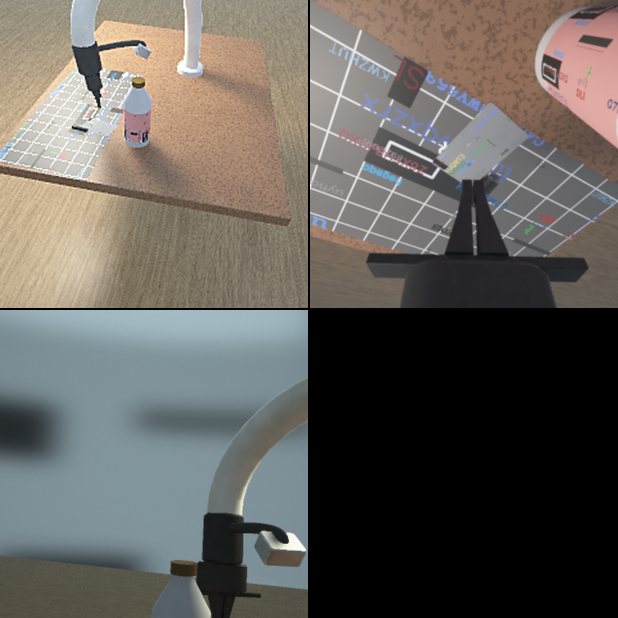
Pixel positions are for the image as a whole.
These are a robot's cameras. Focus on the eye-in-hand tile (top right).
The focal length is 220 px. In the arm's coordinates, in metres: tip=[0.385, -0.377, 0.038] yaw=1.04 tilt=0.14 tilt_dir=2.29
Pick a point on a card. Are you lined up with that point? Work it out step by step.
Card: pixel (480, 145)
Spot straight below the gripper: (467, 144)
Gap right in the image ≈ 0.014 m
Gap up in the image ≈ -0.001 m
Image right, in the arm's axes = (cos(yaw), sin(yaw)) = (cos(1.04), sin(1.04)) = (0.506, 0.862)
Image up, in the arm's axes = (-sin(yaw), cos(yaw)) = (-0.862, 0.506)
Move = gap right * image right + gap up * image up = 0.014 * (0.506, 0.862) + (-0.001) * (-0.862, 0.506) = (0.008, 0.012) m
Target = tip + move = (0.385, -0.377) + (0.008, 0.012) = (0.393, -0.365) m
Length of the move = sqrt(0.008^2 + 0.012^2) = 0.014 m
Lined up (within 0.02 m)? 0.014 < 0.02, so yes
